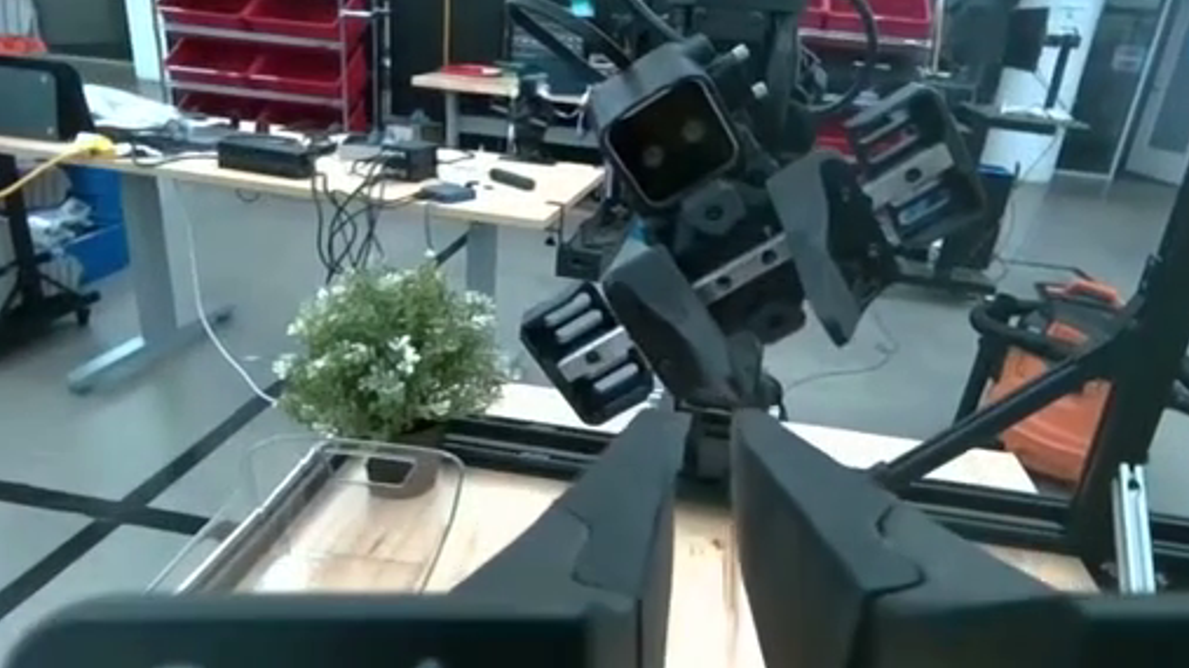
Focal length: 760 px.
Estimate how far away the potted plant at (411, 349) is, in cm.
65.0
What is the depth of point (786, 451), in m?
0.090
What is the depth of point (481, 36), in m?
4.673
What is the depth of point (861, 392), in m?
2.875
